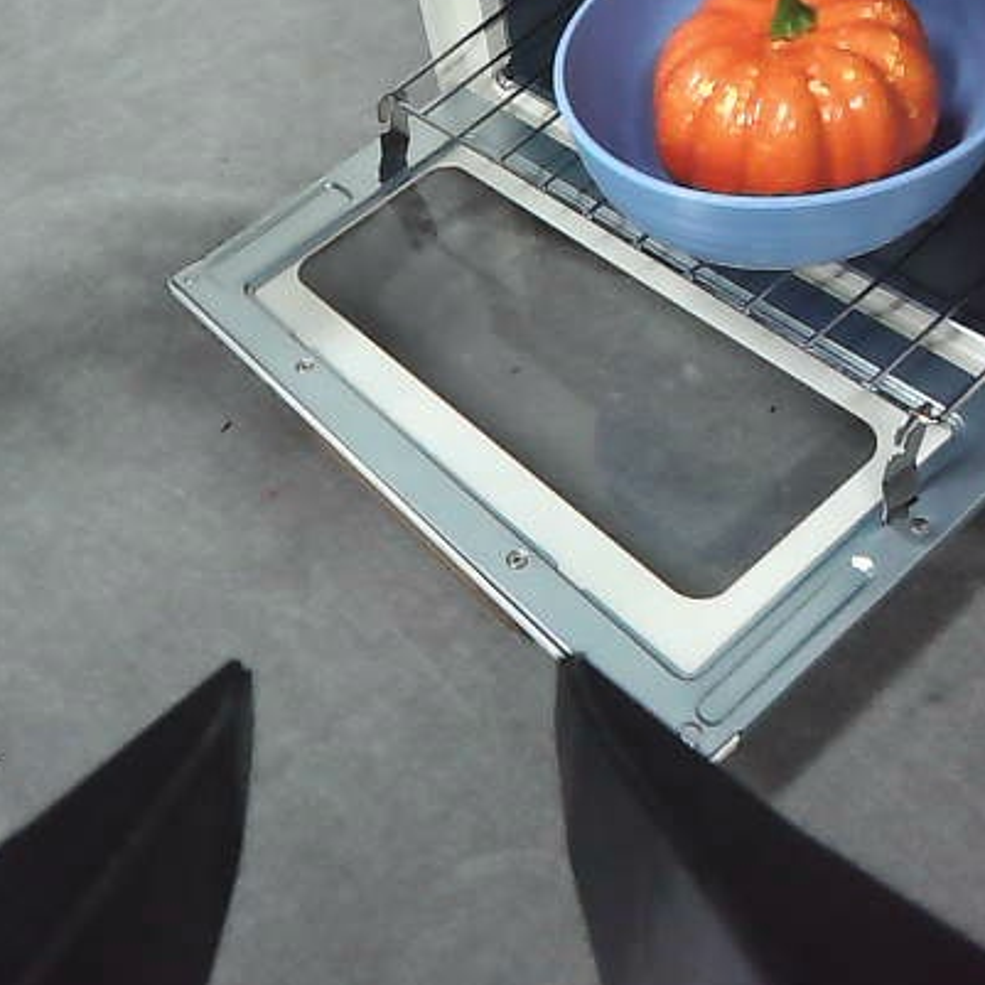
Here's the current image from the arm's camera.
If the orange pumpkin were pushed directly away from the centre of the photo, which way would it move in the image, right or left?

right

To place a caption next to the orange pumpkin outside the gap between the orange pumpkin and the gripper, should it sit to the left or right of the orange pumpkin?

right

